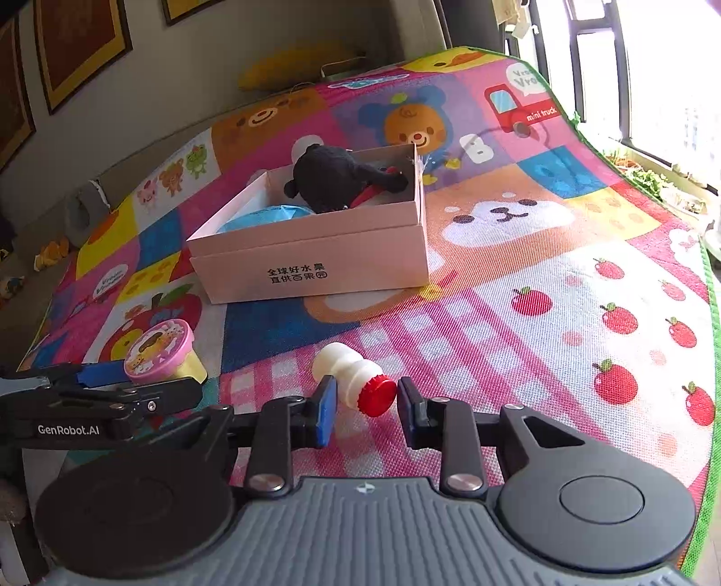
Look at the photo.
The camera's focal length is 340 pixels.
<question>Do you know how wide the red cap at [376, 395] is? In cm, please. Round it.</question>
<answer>2</answer>
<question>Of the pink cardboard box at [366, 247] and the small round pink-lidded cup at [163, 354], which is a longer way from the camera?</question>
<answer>pink cardboard box</answer>
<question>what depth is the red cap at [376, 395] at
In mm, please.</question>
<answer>134</answer>
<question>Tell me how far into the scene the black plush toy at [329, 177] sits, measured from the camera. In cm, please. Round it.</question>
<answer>32</answer>
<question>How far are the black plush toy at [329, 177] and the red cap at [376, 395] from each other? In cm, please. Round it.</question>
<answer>25</answer>
